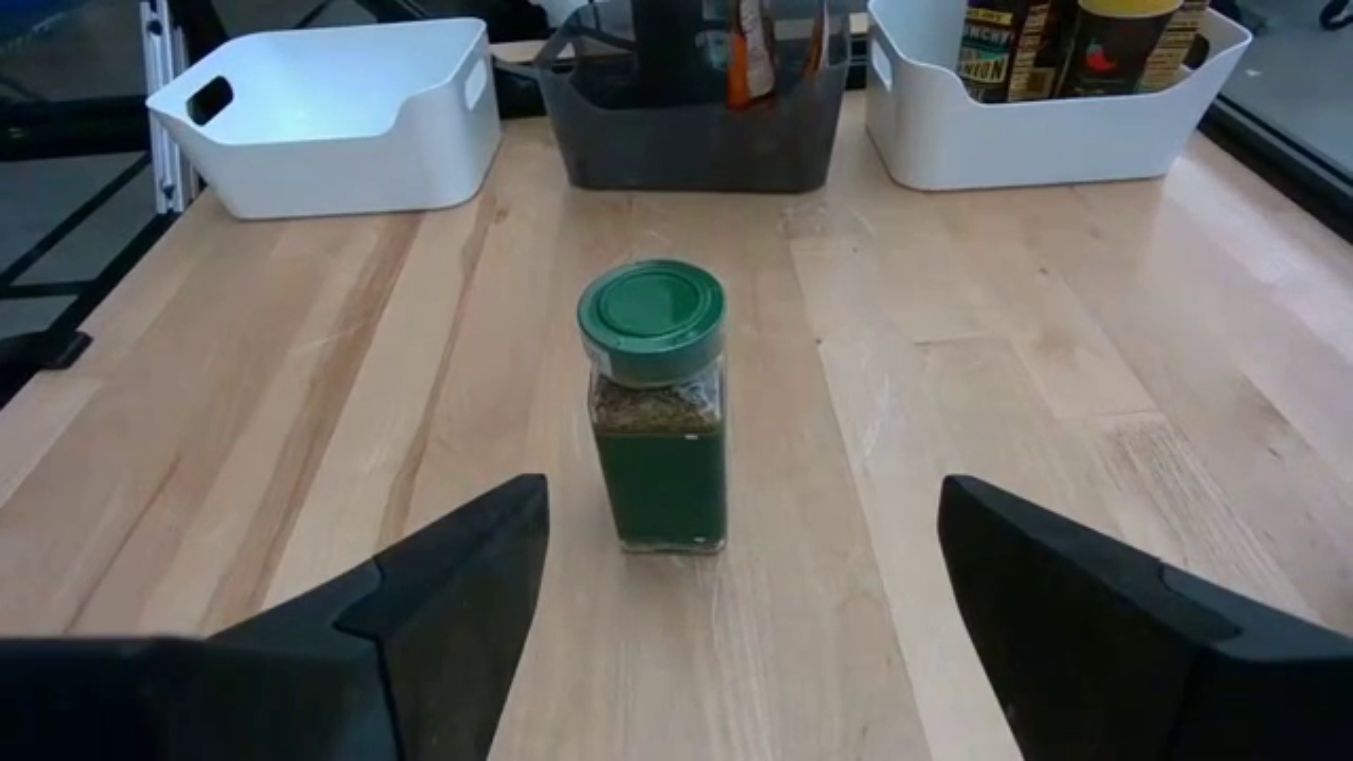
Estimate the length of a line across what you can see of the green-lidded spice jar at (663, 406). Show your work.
Physical size ~ 4.2 cm
Edge pixels: (590, 408), (725, 405)
Size in pixels = sqrt((725 - 590)**2 + (408 - 405)**2) = 135 px
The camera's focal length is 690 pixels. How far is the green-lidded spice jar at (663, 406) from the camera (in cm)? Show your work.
Distance = focal length * physical size / size in pixels = 690 * 4.2 / 135 = 21.5 cm
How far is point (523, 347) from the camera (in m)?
0.357
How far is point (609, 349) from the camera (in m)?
0.193
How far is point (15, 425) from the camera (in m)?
0.339
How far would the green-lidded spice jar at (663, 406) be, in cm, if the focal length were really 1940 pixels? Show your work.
Distance = focal length * physical size / size in pixels = 1940 * 4.2 / 135 = 60.4 cm
